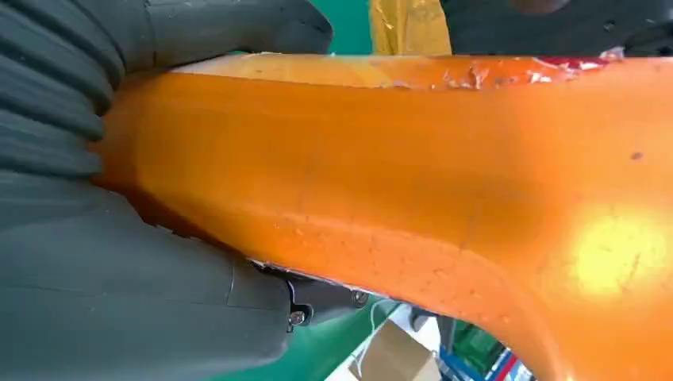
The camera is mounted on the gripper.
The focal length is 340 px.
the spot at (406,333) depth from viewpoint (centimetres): 78
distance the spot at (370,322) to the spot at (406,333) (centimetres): 11
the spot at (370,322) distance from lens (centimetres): 73
